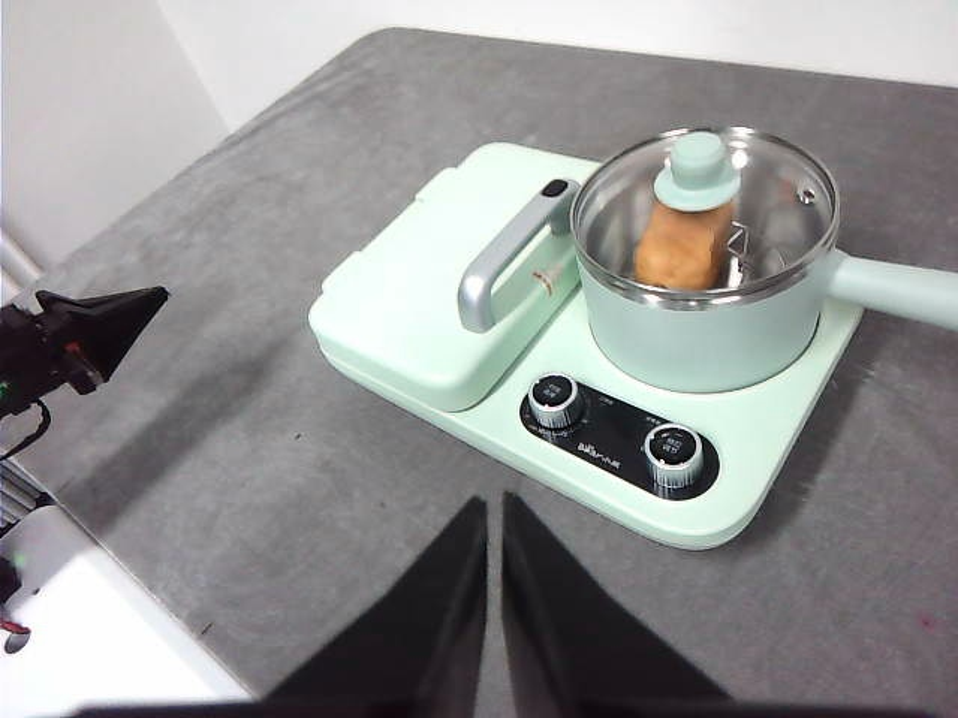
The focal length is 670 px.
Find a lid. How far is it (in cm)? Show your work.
Pixel: (786, 198)
Edge pixels: (572, 222), (838, 213)
Size in pixels = sqrt((838 - 572)^2 + (222 - 213)^2) = 266 px
Real size: about 15.5 cm
Distance from the camera = focal length * real size / size in pixels = 670 * 15.5 / 266 = 39.0 cm
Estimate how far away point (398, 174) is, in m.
0.787
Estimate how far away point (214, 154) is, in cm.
92.3
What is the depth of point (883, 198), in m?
0.584
